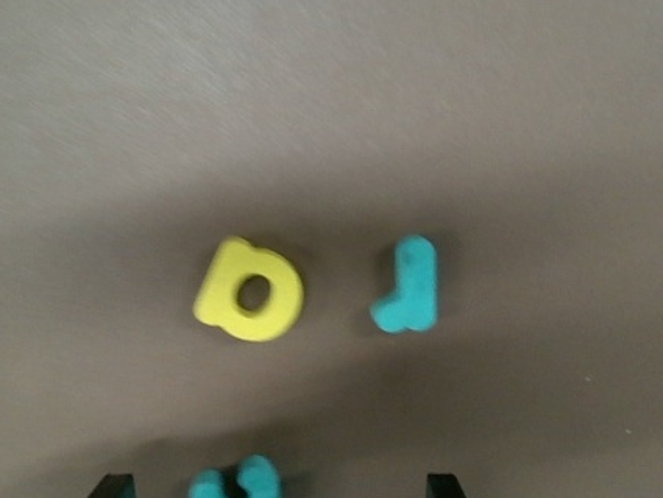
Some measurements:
1. Point (535,120) — depth (centimeters)?
16.5
2. what is distance of point (50,495) to the camera
Answer in centimeters.
16.8
3. Tell me the distance from the viewpoint to point (347,35). Answer in centimeters.
15.7
4. what depth is point (152,336) at
Answer in centimeters.
16.4
5. How much distance separates the camera from point (347,398) (centimeters)?
17.3
